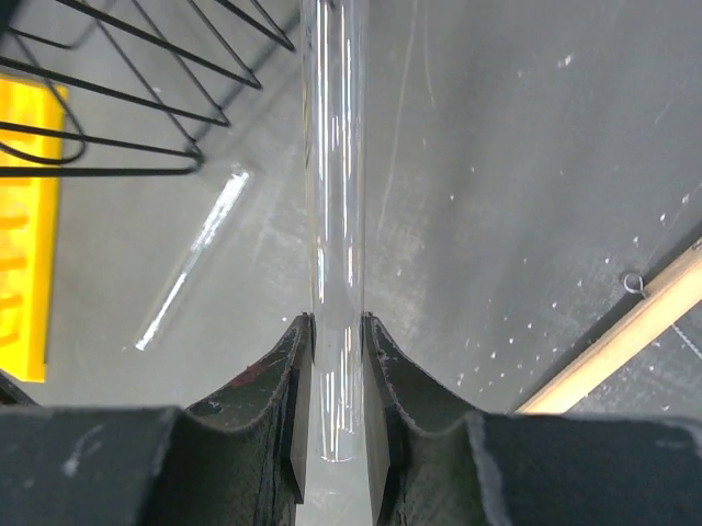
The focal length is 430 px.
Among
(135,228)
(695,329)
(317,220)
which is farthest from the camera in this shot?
(135,228)

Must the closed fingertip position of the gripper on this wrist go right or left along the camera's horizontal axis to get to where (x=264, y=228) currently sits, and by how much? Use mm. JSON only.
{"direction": "left", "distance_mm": 48}

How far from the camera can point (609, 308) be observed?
0.645 feet

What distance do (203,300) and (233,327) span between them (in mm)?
28

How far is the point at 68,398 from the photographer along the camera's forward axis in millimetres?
349

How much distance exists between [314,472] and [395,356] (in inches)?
7.92

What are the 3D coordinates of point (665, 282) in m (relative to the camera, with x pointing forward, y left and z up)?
(0.179, -0.132, -0.007)

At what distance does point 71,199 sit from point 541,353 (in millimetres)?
333

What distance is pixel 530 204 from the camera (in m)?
0.203

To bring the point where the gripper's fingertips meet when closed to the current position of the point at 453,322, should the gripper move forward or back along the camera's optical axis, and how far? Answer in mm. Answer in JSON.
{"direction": "forward", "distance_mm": 75}

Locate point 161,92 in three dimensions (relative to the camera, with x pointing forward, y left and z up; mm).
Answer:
(273, 121, 112)

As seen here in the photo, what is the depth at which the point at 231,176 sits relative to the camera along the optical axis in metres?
0.263

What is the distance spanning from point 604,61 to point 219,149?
20.7 cm

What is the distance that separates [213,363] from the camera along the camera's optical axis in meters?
0.287

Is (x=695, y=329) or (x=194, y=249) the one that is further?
(x=194, y=249)

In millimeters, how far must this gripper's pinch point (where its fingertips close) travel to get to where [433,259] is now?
91

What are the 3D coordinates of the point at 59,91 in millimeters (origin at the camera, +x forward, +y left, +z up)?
(306, 210, 126)

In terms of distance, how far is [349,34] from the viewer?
107mm

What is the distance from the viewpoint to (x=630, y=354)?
0.183 metres

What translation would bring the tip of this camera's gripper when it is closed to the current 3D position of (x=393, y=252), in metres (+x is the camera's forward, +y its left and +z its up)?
(0.082, -0.026, 0.028)

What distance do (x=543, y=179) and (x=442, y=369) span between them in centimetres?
10.9

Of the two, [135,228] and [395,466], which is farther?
[135,228]

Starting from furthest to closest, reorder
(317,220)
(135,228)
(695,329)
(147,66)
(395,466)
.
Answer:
(135,228) > (147,66) > (695,329) > (317,220) > (395,466)

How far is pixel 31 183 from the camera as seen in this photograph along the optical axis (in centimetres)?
30.7

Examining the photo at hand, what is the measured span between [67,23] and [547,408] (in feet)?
1.265

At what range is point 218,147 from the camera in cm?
26.3

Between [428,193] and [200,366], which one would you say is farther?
[200,366]
